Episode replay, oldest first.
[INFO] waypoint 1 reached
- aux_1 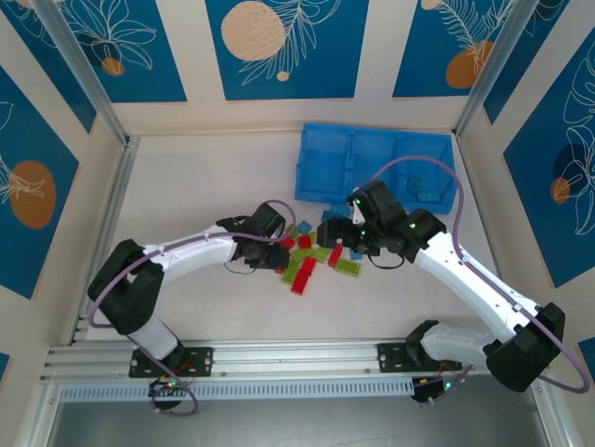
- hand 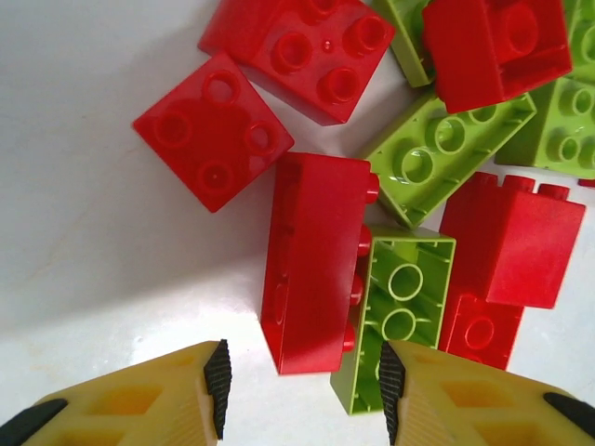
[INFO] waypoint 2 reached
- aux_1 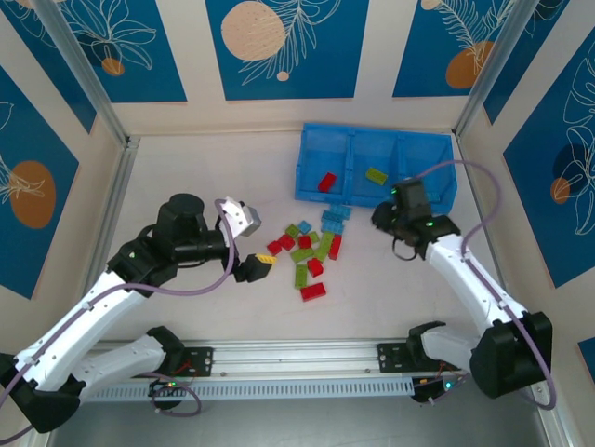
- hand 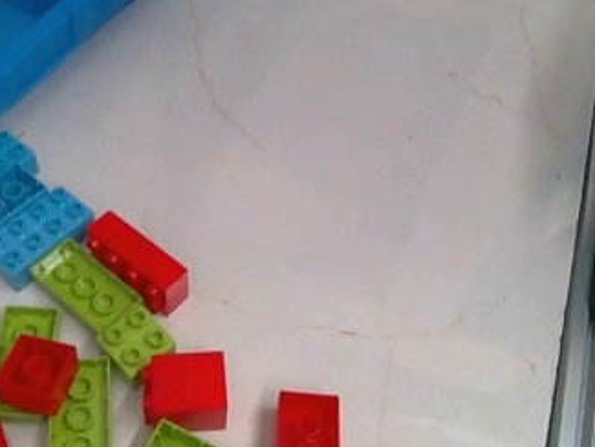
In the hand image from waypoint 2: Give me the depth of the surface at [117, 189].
471 mm
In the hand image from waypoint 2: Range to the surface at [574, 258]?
485 mm
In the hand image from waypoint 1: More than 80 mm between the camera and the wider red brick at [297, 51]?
yep
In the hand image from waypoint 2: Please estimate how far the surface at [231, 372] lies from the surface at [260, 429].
36 mm
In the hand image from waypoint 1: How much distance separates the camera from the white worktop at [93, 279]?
115 mm
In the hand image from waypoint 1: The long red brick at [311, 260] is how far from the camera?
102 mm
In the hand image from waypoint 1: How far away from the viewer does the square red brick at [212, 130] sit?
97 mm
